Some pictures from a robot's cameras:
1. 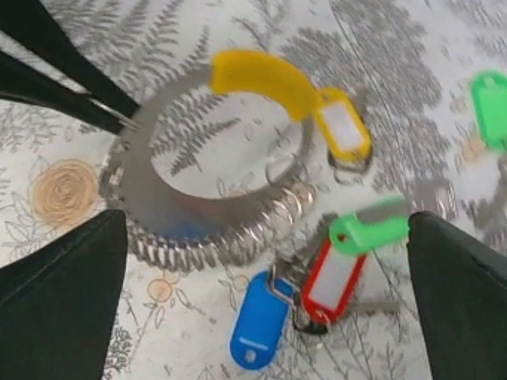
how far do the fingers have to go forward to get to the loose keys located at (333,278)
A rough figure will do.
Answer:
6 cm
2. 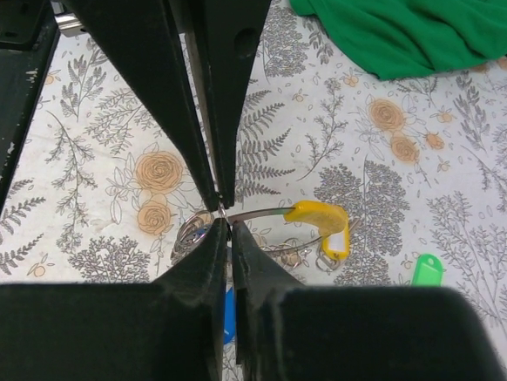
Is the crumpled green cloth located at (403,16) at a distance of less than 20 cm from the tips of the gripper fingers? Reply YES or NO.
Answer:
NO
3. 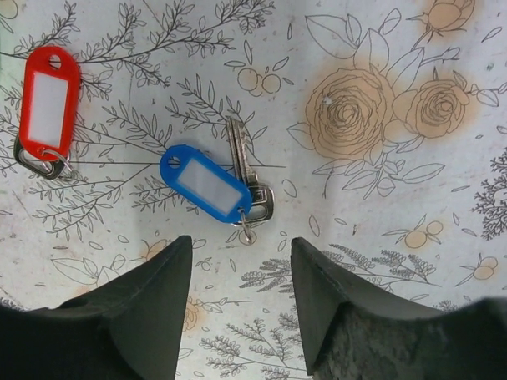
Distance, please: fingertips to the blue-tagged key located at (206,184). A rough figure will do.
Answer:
3 cm
